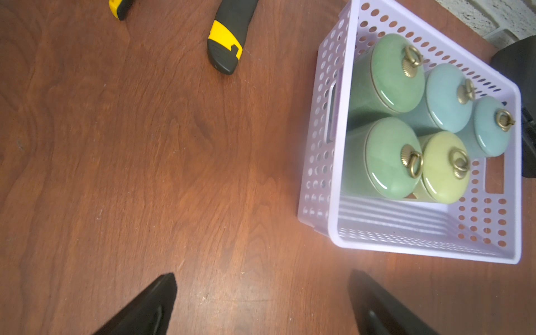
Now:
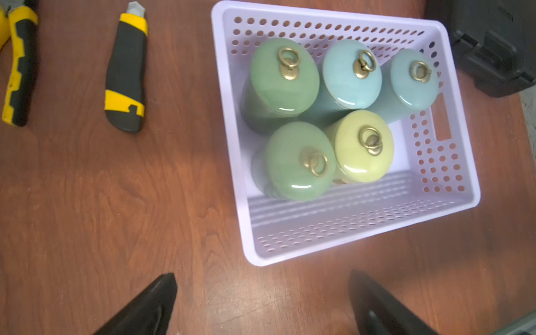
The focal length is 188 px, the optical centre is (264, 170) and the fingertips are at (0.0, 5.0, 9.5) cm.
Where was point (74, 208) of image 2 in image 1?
[143, 123]
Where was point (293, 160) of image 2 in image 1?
[394, 153]
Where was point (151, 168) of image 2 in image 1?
[228, 115]
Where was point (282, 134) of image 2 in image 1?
[386, 124]
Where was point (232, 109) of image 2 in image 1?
[349, 84]
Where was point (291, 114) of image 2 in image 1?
[394, 110]
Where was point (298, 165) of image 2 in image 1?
[398, 158]
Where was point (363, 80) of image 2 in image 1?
[460, 105]
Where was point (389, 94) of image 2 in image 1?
[468, 130]
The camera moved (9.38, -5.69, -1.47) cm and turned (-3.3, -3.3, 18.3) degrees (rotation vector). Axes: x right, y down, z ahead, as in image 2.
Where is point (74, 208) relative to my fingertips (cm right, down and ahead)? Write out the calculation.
In image 1: (143, 123)
Lens distortion: small
Corrected for the turn = (143, 123) rotated by (3.3, 3.3, -18.3) degrees = (147, 151)
Shift in x = 147 - 74 = 73 px
Pixels from centre = 147 - 264 = -117 px
Depth = (focal length · move right - pixels from centre · move ahead) / shift = (188 · 9.38 - (-117) · (-1.47)) / 73 = (1763.44 - 171.99) / 73 = 1591.45 / 73 = 21.8 cm
Right of the camera ≈ -22.1 cm
Down from the camera ≈ 4.1 cm
Offset = (right, down, depth) - fingertips = (-22.1, 4.1, 21.8) - (0.0, 5.0, 9.5) = (-22.1, -0.9, 12.3) cm
Would the fingertips close on that exact spot? no
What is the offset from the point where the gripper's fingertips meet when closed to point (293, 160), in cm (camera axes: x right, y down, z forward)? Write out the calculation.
In image 1: (394, 153)
Lens distortion: small
Corrected for the turn = (394, 153) rotated by (3.3, 3.3, -18.3) degrees = (398, 97)
Shift in x = 398 - 293 = 105 px
Pixels from centre = 398 - 264 = 134 px
Depth = (focal length · move right - pixels from centre · move ahead) / shift = (188 · 9.38 - 134 · (-1.47)) / 105 = (1763.44 - (-196.98)) / 105 = 1960.42 / 105 = 18.7 cm
Right of the camera = (x - centre x) · depth / focal length = (293 - 264) · 18.7 / 188 = 2.9 cm
Down from the camera = (y - centre y) · depth / focal length = (160 - 170) · 18.7 / 188 = -1.0 cm
Offset = (right, down, depth) - fingertips = (2.9, -1.0, 18.7) - (0.0, 5.0, 9.5) = (2.9, -6.0, 9.2) cm
Would the fingertips close on that exact spot? no
